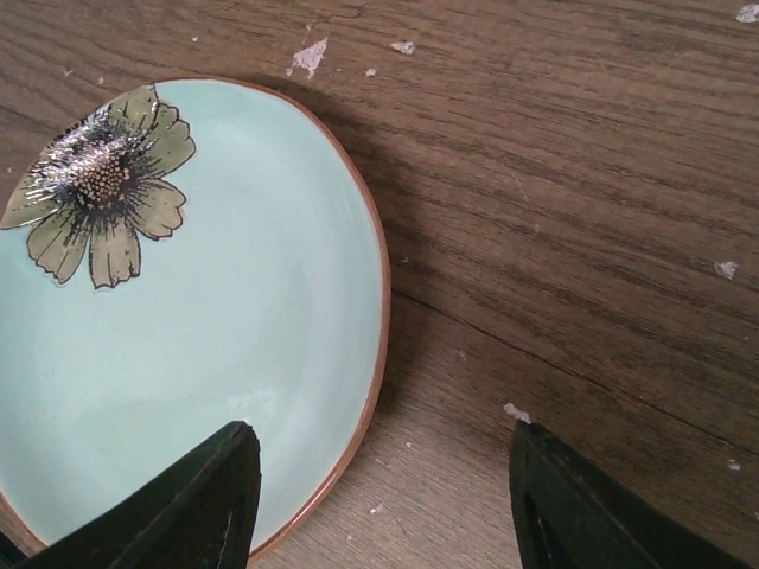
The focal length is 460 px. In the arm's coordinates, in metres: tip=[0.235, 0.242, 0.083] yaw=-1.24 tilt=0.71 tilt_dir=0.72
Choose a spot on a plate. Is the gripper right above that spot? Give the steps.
Plate: pixel (196, 273)
Going straight down, the gripper lands at: (445, 423)
Gap right in the picture ~ -0.102 m
Gap up in the picture ~ 0.058 m
Picture right, in the arm's axes = (cos(yaw), sin(yaw)) = (cos(-1.24), sin(-1.24)) = (0.325, -0.946)
Picture up, in the arm's axes = (-sin(yaw), cos(yaw)) = (0.946, 0.325)
Move = gap right * picture right + gap up * picture up = -0.102 * (0.325, -0.946) + 0.058 * (0.946, 0.325) = (0.022, 0.115) m
New position = tip + move = (0.235, 0.242) + (0.022, 0.115) = (0.257, 0.357) m
Length of the move = sqrt(0.022**2 + 0.115**2) = 0.117 m
Lined up (within 0.02 m)? 0.117 >= 0.02, so no
